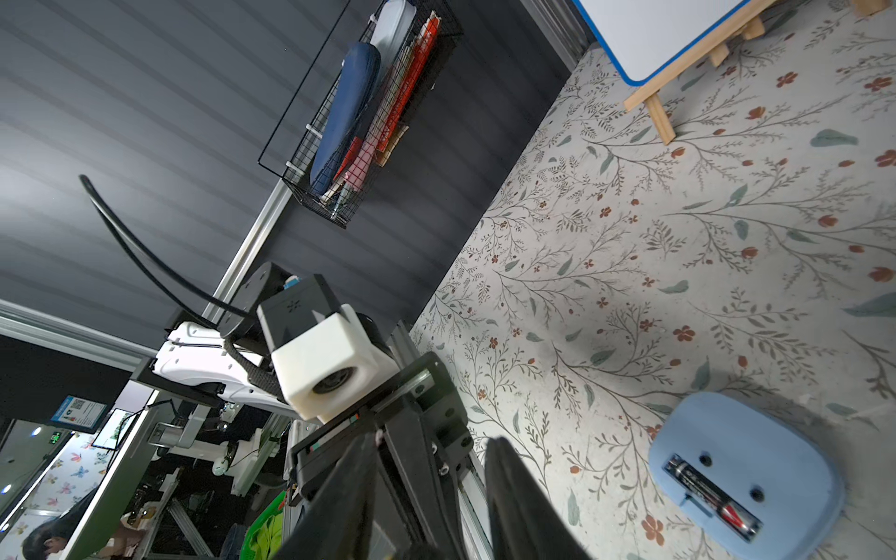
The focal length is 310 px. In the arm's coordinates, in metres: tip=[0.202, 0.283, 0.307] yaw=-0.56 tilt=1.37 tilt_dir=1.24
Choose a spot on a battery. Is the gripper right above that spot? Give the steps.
Battery: pixel (729, 510)
Where the gripper would land: (738, 559)
Error right in the image ~ 0.018 m (measured in the arm's xy plane; from this camera angle, the point appears left of the landing spot)
Error up in the image ~ 0.021 m
Image right, in the arm's axes = (cos(yaw), sin(yaw)) = (cos(-0.56), sin(-0.56)) = (0.847, -0.531)
Image up, in the arm's axes = (-sin(yaw), cos(yaw)) = (0.531, 0.847)
Move = error right * image right + error up * image up = 0.018 * (0.847, -0.531) + 0.021 * (0.531, 0.847) = (0.026, 0.008) m
Goal = tip + move = (0.202, 0.283) + (0.026, 0.008) = (0.228, 0.291) m
Length of the move = sqrt(0.026**2 + 0.008**2) = 0.027 m
Lined up (within 0.02 m)? 0.027 >= 0.02, so no
